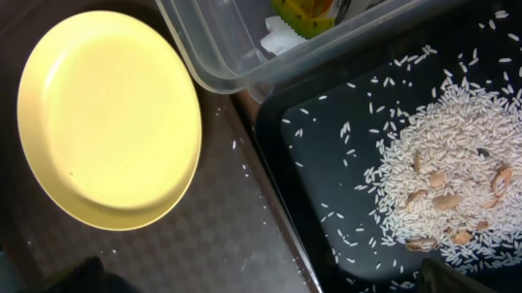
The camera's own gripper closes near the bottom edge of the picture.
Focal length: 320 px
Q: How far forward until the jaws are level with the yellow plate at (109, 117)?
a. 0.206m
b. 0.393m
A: a
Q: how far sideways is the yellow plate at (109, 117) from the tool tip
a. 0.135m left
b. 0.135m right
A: a
